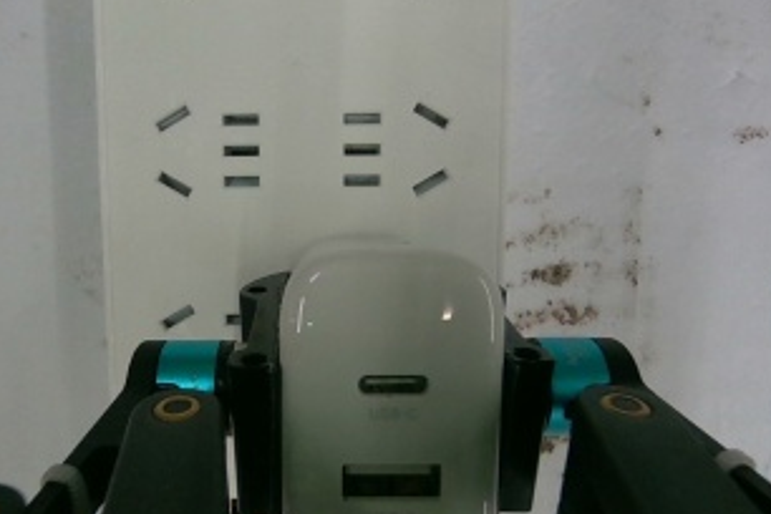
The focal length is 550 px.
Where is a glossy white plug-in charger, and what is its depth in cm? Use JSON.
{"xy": [394, 306], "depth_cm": 7.8}
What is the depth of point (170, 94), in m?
0.113
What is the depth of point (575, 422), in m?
0.071
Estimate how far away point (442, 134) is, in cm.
11.2
